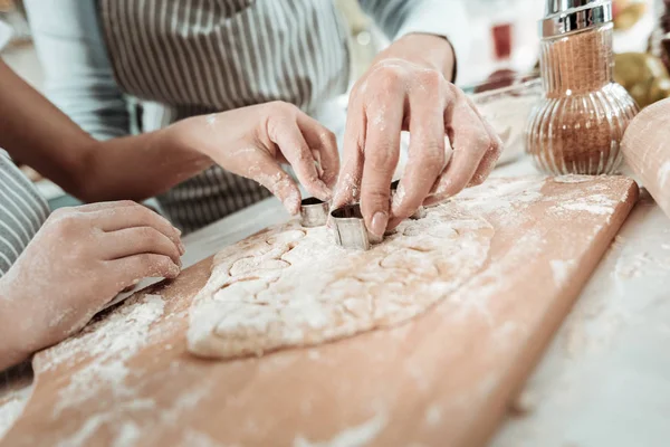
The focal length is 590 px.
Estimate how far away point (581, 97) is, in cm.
58.9
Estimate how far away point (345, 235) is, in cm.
52.6
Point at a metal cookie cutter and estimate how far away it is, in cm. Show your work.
Location: (350, 227)
Endpoints: (342, 207), (360, 249)
Span in pixels = √((360 - 342)² + (249 - 207)²) = 46 px
True span ≈ 4.1 cm
Distance = focal length · true span / span in pixels = 590 · 4.1 / 46 = 52.6 cm
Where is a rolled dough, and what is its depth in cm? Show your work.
Location: (331, 283)
Endpoints: (190, 319), (489, 243)
Span in pixels = √((489 - 190)² + (319 - 243)²) = 309 px
True span ≈ 24.4 cm
Distance = focal length · true span / span in pixels = 590 · 24.4 / 309 = 46.6 cm
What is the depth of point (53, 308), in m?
0.46
